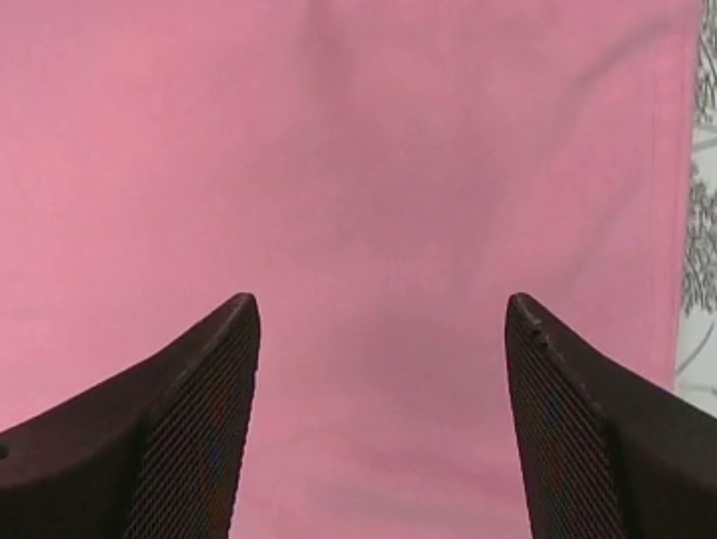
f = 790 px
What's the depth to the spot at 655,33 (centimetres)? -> Approx. 20.5 cm.
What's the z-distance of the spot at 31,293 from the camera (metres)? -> Approx. 0.251 m.
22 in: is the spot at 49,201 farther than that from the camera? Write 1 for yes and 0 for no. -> 0
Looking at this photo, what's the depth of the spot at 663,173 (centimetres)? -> Approx. 21.9 cm.
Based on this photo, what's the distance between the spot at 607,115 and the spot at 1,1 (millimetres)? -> Approx. 173 mm.
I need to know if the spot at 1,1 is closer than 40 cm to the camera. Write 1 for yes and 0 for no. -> 1
